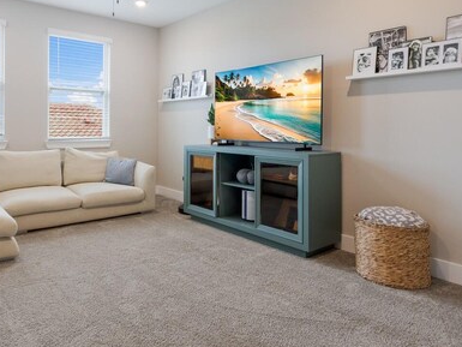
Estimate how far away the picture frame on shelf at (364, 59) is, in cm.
308.6
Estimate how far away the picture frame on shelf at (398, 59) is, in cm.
286.9
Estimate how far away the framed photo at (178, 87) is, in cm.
534.4
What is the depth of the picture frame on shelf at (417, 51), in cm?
278.1
